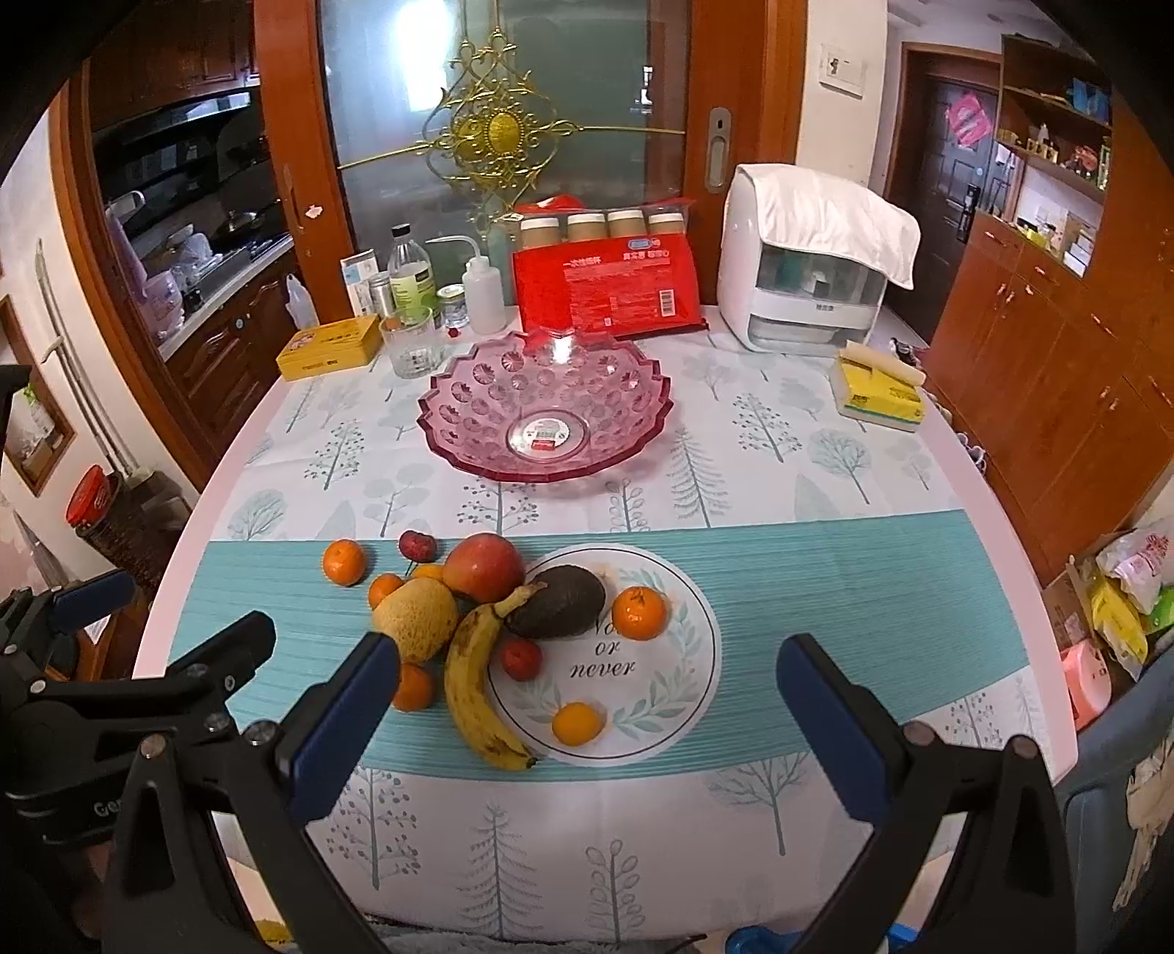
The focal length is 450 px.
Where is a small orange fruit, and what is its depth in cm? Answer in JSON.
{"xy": [637, 610], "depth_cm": 34.8}
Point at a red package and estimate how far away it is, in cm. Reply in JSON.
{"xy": [617, 286], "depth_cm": 59.4}
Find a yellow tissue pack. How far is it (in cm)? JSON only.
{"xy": [866, 392], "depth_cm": 51.9}
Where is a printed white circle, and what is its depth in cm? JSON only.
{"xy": [654, 690], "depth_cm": 33.8}
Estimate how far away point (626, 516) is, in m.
0.452
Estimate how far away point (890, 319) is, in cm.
229.5
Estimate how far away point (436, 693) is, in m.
0.334
